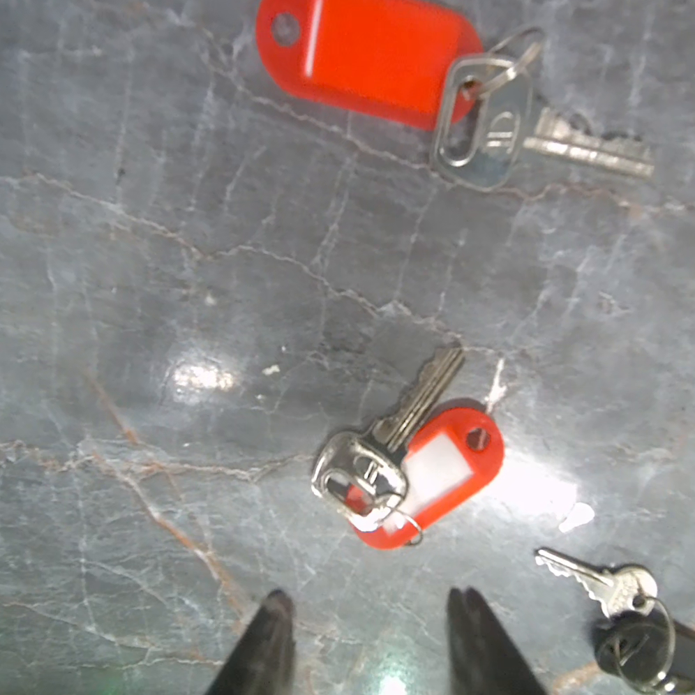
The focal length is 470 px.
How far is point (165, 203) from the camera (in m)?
0.108
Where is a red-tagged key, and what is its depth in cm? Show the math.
Location: (357, 47)
Edges: (257, 18), (447, 73)
Size in pixels = √((447 − 257)² + (73 − 18)²) = 198 px
Real size ≈ 4.1 cm
Depth = focal length × real size / size in pixels = 470 × 4.1 / 198 = 9.7 cm
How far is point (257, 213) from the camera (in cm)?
10.9
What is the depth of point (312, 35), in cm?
9.7
